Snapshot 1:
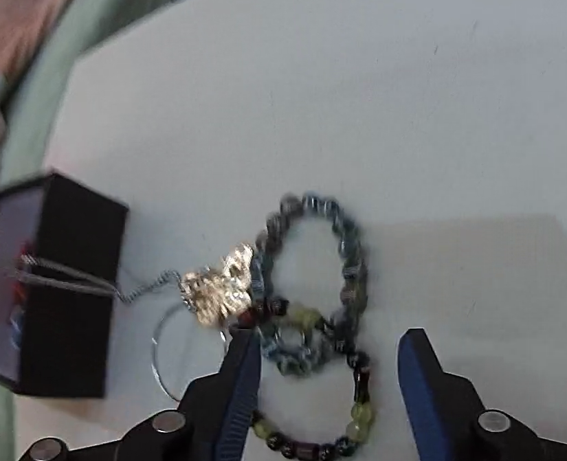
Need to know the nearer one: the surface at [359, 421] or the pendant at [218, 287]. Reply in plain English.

Looking at the surface at [359, 421] and the pendant at [218, 287], what sits nearer the lens is the surface at [359, 421].

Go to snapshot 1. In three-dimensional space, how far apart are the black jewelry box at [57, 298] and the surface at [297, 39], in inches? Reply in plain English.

Straight-line distance, the black jewelry box at [57, 298] to the surface at [297, 39]: 7.3 inches.

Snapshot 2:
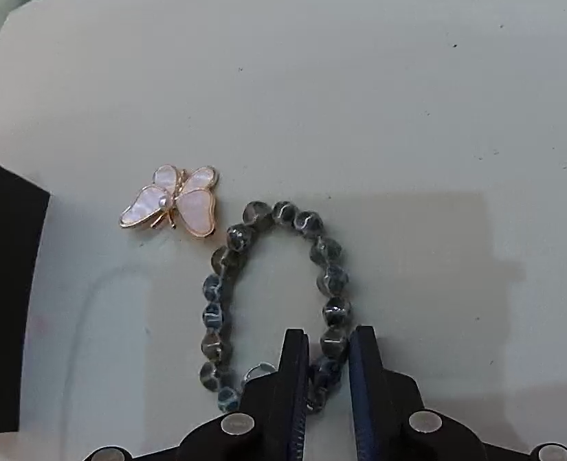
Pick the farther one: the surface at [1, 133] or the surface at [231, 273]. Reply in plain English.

Comparing how far the surface at [1, 133] and the surface at [231, 273] are from the camera, the farther is the surface at [1, 133].

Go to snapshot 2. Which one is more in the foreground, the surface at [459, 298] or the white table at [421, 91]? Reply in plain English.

In the comparison between the surface at [459, 298] and the white table at [421, 91], the closer to the camera is the surface at [459, 298].

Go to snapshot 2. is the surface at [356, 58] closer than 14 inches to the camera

Yes.

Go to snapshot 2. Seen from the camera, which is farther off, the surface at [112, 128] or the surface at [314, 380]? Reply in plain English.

Measured from the camera, the farther of the surface at [112, 128] and the surface at [314, 380] is the surface at [112, 128].

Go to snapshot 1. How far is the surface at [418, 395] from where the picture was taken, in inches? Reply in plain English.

As far as I can tell, the surface at [418, 395] is 3.7 inches from the camera.

